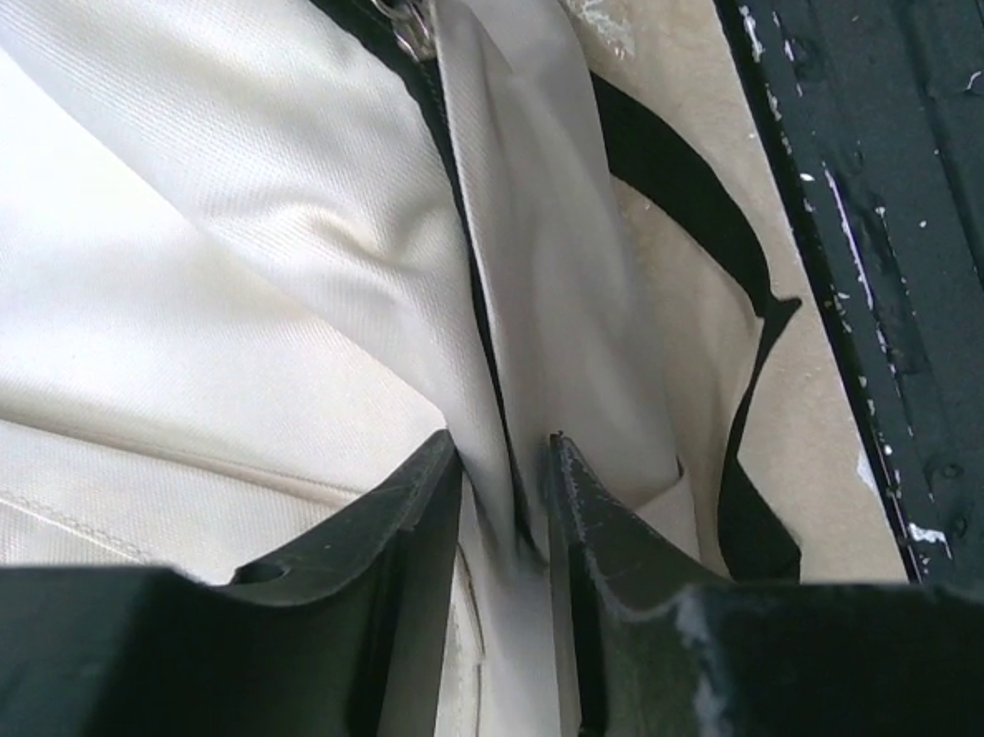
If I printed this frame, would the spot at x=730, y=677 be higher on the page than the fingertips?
No.
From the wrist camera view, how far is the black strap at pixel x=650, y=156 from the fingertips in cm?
Around 11.9 centimetres.
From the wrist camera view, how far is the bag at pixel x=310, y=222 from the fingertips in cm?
Around 6.5 centimetres.
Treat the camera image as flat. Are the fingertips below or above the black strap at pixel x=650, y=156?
Below.
